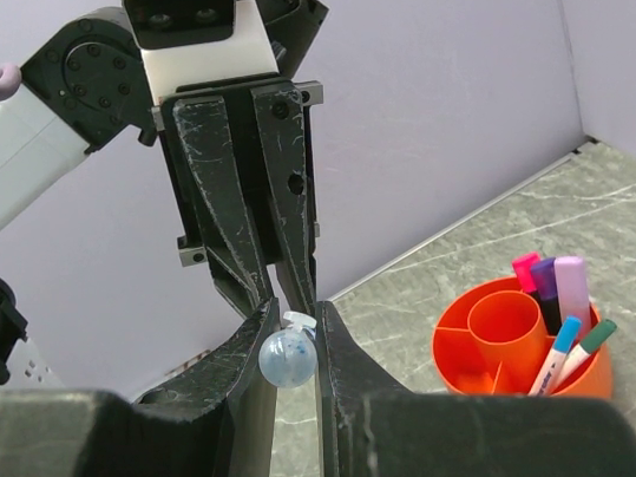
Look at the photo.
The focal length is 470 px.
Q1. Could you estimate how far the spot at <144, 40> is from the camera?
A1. 19.3 cm

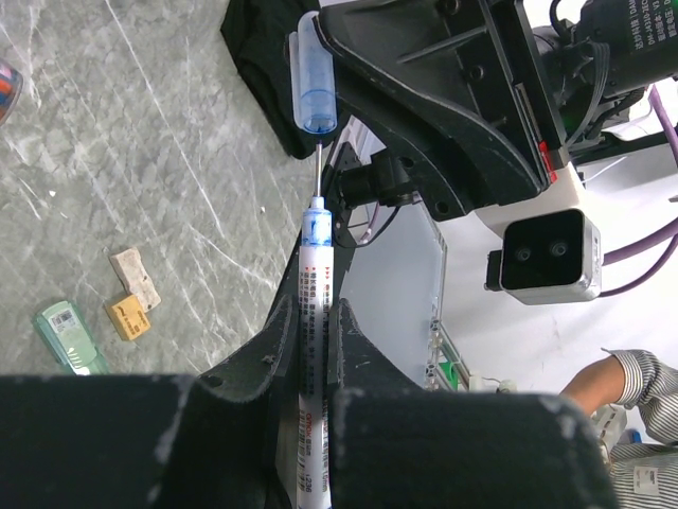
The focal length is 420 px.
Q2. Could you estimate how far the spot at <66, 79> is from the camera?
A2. 33.3 cm

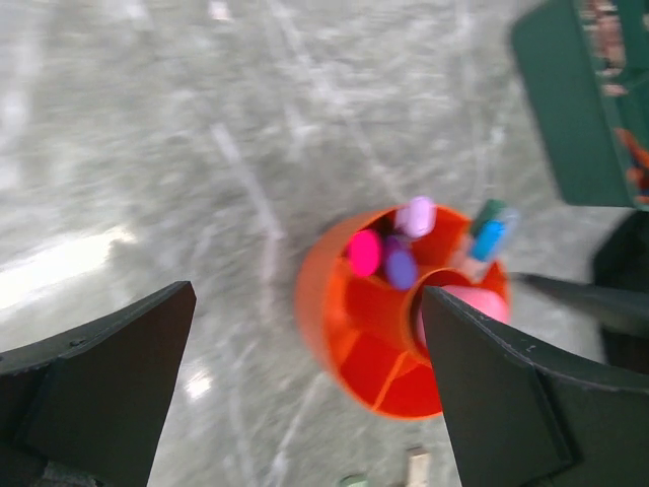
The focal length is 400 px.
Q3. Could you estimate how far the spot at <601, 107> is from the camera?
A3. 36.2 cm

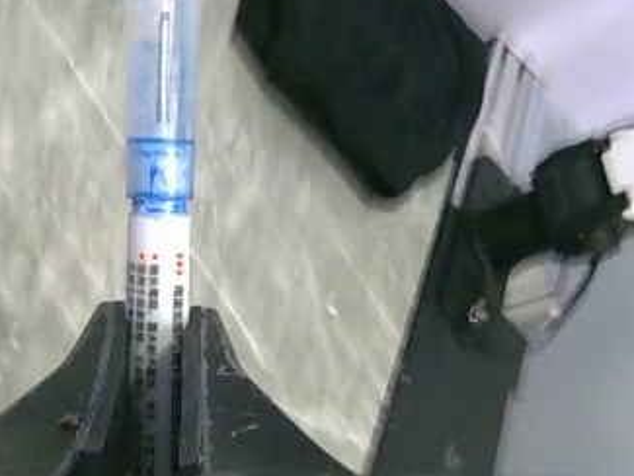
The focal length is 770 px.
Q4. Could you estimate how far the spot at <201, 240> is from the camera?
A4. 51.2 cm

